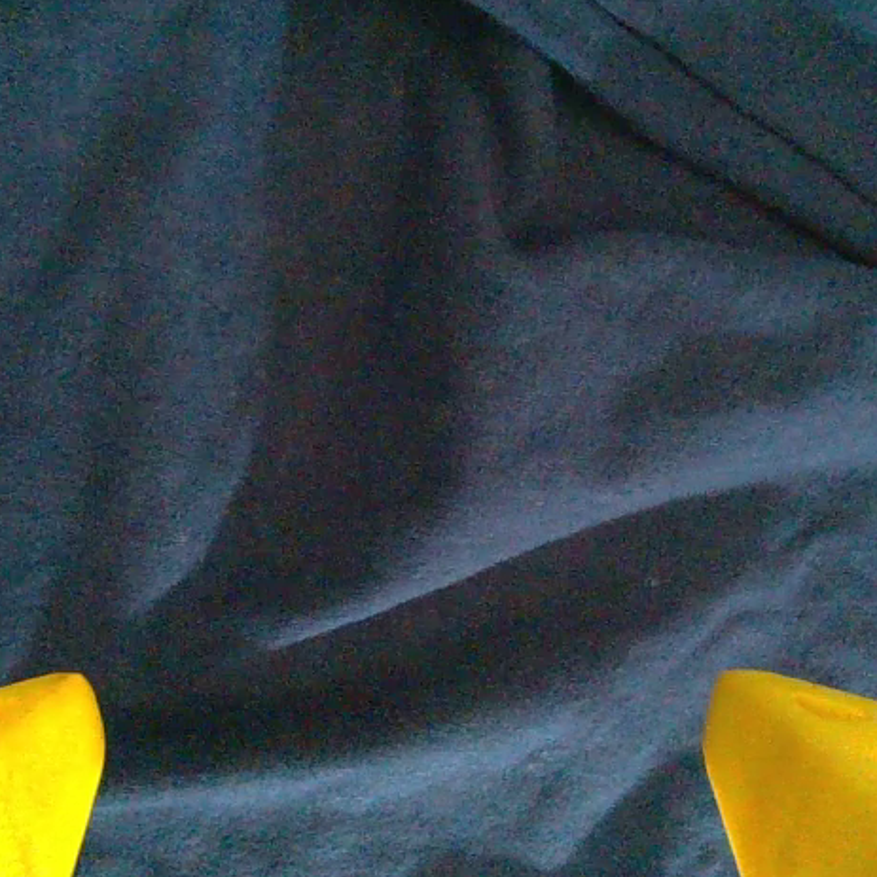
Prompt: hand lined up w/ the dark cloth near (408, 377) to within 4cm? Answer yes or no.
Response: Yes.

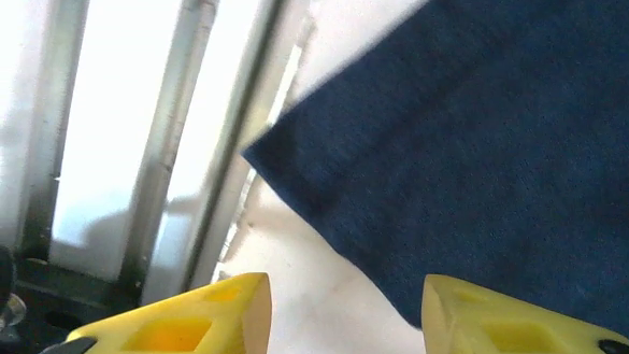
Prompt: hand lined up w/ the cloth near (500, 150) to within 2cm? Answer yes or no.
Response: No.

